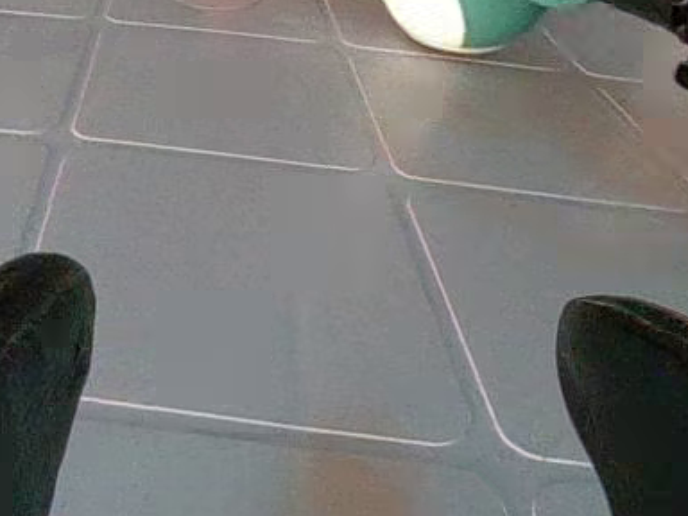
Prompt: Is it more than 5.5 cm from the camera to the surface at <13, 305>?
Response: yes

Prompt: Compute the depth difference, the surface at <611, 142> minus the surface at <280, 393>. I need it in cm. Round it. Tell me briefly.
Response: Just about 12 cm.

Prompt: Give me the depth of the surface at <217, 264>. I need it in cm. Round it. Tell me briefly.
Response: Looks like 19 cm.

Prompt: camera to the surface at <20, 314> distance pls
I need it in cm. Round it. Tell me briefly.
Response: Around 8 cm.

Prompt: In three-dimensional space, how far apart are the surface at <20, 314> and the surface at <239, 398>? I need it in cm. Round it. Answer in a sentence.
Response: It's about 8 cm.

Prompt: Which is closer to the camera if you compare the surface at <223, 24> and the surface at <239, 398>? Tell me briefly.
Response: The surface at <239, 398>.

